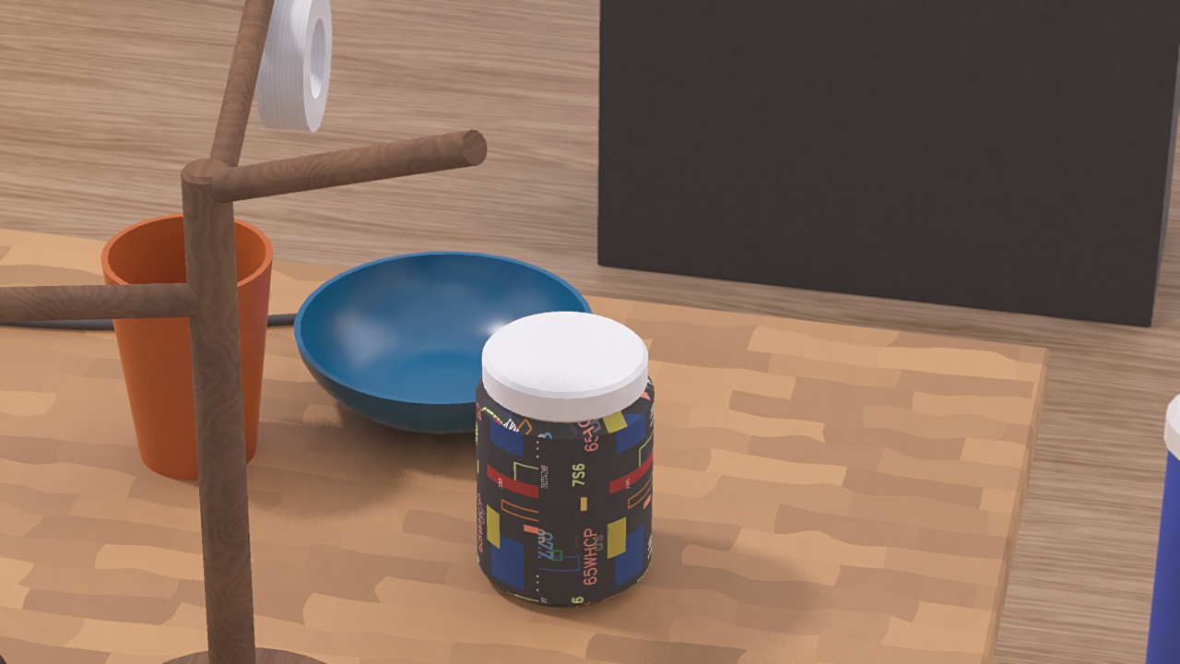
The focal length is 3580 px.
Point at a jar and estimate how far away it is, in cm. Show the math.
Location: (564, 459)
Edge pixels: (565, 312), (565, 607)
Apparent size = 607 − 312 = 295 px
Actual size ≈ 12.7 cm
Depth = focal length × actual size / apparent size = 3580 × 12.7 / 295 = 154.1 cm
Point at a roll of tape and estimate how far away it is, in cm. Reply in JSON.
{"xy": [295, 65], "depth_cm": 139.6}
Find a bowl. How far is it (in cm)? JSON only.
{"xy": [419, 332], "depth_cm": 172.9}
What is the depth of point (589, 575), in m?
1.531
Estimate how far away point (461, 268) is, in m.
1.736
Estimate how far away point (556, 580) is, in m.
1.530
